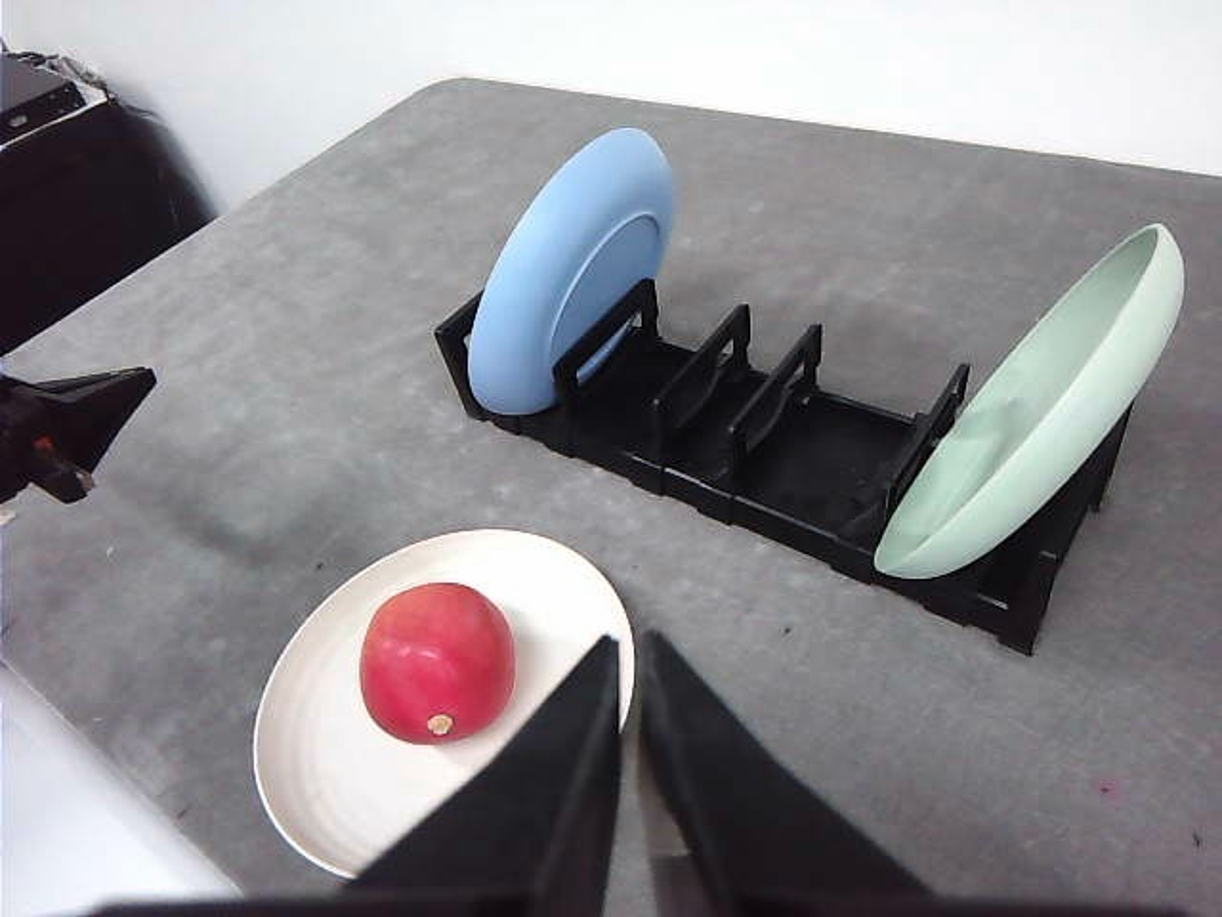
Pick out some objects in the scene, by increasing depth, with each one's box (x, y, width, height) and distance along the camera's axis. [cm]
- light green plate: [874, 225, 310, 354], 34.4 cm
- red apple: [359, 583, 157, 160], 40.7 cm
- white plate: [254, 529, 380, 348], 43.7 cm
- blue plate: [468, 128, 206, 287], 48.9 cm
- black dish rack: [435, 281, 693, 374], 53.3 cm

